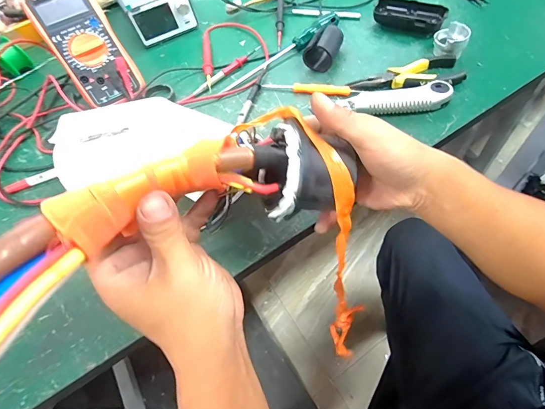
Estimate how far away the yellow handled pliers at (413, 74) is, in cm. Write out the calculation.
Edges: (347, 84), (466, 75)
Real span across the view ≈ 16.2 cm
Apparent span = √((466 - 347)² + (84 - 75)²) = 119 px
Focal length ≈ 330 px
Depth = focal length · real span / apparent span = 330 · 16.2 / 119 = 44.9 cm
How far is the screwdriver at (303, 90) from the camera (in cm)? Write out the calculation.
Edges: (262, 85), (354, 91)
Real span across the view ≈ 12.7 cm
Apparent span = √((354 - 262)² + (91 - 85)²) = 92 px
Depth = focal length · real span / apparent span = 330 · 12.7 / 92 = 45.6 cm
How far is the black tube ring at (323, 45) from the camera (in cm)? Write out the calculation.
Edges: (339, 28), (309, 69)
Real span across the view ≈ 7.3 cm
Apparent span = √((339 - 309)² + (69 - 28)²) = 51 px
Depth = focal length · real span / apparent span = 330 · 7.3 / 51 = 47.2 cm
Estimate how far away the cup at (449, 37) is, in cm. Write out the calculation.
Edges: (433, 36), (470, 36)
Real span across the view ≈ 5.3 cm
Apparent span = 470 - 433 = 37 px
Depth = focal length · real span / apparent span = 330 · 5.3 / 37 = 47.3 cm
